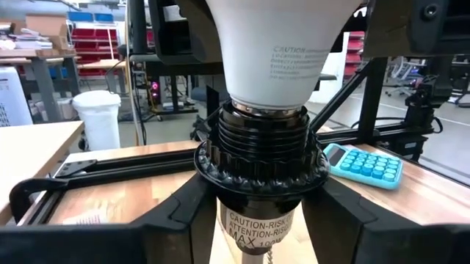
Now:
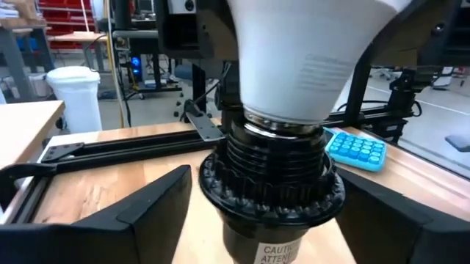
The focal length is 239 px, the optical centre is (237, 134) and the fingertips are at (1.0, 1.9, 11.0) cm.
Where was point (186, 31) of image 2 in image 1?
[181, 39]
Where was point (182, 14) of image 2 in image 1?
[177, 21]
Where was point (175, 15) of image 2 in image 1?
[171, 22]
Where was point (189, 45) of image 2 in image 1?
[184, 52]
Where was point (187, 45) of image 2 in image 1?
[183, 52]
